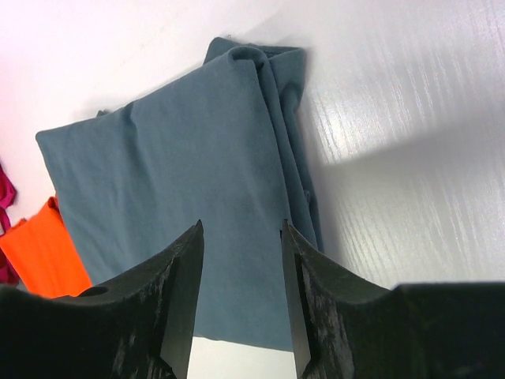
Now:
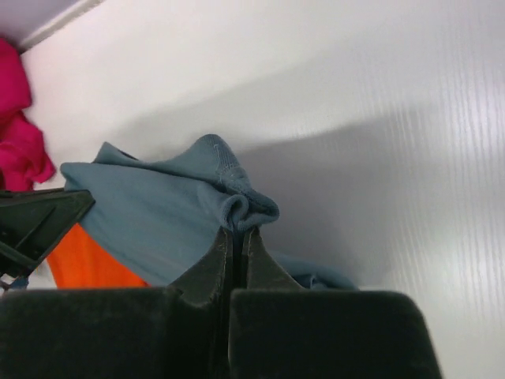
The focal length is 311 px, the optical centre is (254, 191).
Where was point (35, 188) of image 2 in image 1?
[9, 210]
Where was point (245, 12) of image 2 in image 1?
out of view
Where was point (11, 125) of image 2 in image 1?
out of view
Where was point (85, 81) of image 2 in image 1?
[15, 87]
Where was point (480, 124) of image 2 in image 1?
[474, 27]
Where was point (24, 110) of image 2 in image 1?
out of view
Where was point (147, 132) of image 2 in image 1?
hidden
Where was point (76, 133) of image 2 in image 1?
[23, 147]
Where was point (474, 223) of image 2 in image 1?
[486, 193]
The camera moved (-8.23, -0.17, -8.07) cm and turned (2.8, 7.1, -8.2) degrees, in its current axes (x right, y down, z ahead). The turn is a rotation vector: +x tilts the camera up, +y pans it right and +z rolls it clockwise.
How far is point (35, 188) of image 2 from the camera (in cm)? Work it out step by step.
In image 1: (9, 210)
Lens distortion: small
Without the rotation = (9, 210) rotated by (-2.8, -7.1, 8.2) degrees = (-62, 186)
Shift in x = -62 - 35 = -97 px
Pixels from centre = -62 - 254 = -316 px
Depth = (focal length · move right - pixels from centre · move ahead) / shift = (311 · (-8.23) - (-316) · (-8.07)) / (-97) = (-2559.53 - 2550.12) / (-97) = -5109.65 / (-97) = 52.7 cm
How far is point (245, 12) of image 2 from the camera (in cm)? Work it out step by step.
In image 1: out of view, so can't triangulate
Depth by eye ≈ 30.1 cm
